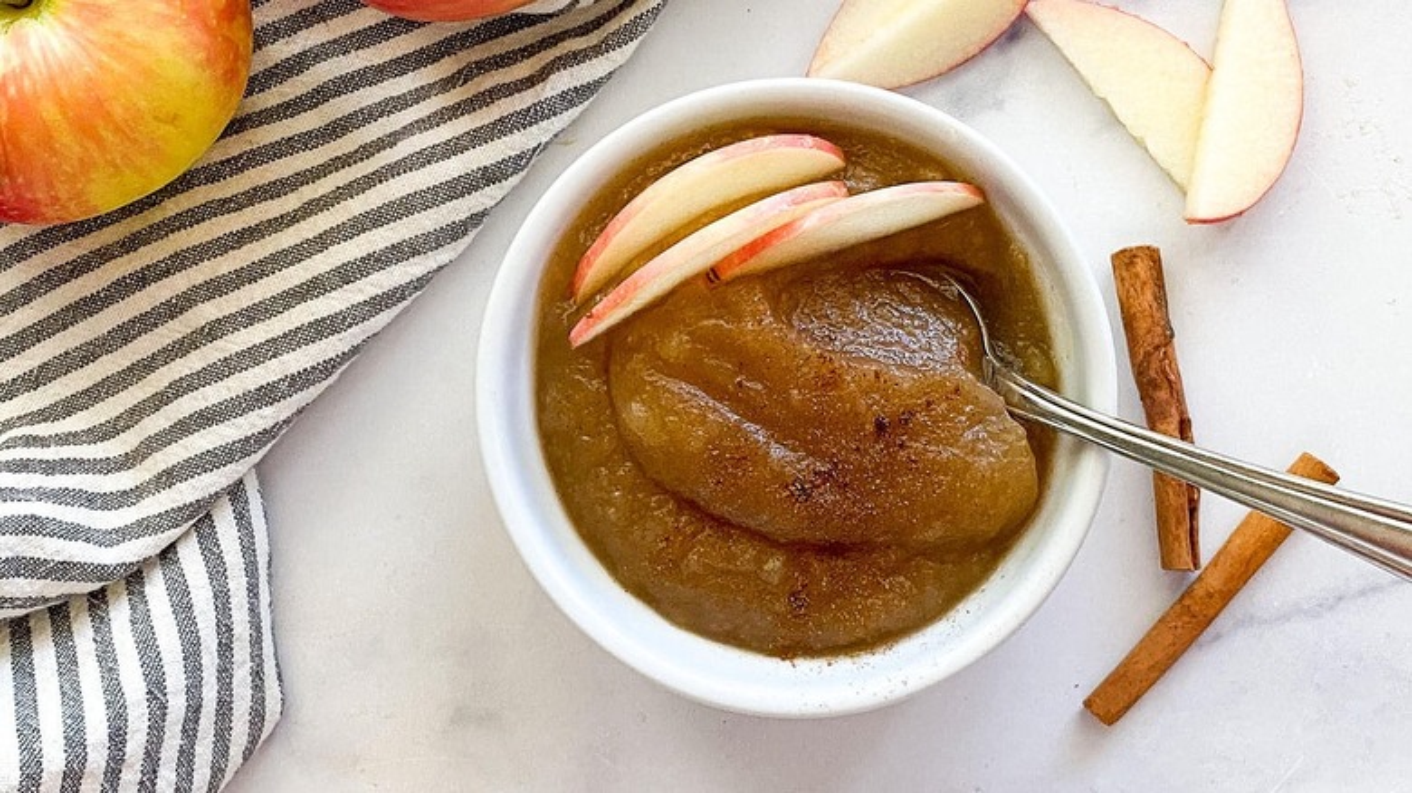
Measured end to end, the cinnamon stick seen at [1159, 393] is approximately 7.7 cm.
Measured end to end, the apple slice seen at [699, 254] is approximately 6.7 cm.
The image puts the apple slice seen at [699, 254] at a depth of 49.2 cm.
